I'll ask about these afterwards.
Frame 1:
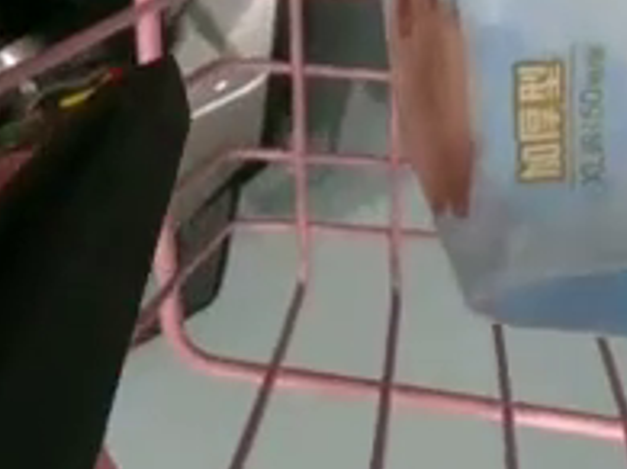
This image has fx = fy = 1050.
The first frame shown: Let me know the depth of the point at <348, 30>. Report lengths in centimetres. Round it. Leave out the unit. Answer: 82
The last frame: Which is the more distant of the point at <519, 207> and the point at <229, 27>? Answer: point at <229, 27>
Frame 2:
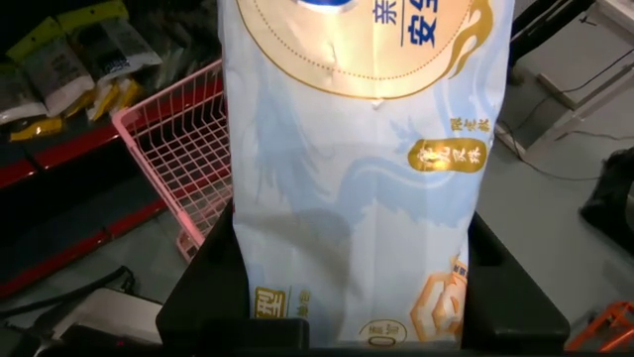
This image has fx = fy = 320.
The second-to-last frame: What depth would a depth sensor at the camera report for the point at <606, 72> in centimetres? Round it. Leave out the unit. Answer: 13
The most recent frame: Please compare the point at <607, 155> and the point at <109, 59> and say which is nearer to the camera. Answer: point at <109, 59>
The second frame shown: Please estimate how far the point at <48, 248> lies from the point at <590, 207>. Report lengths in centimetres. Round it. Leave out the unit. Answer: 216
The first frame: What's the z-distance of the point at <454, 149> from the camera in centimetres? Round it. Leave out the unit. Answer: 15
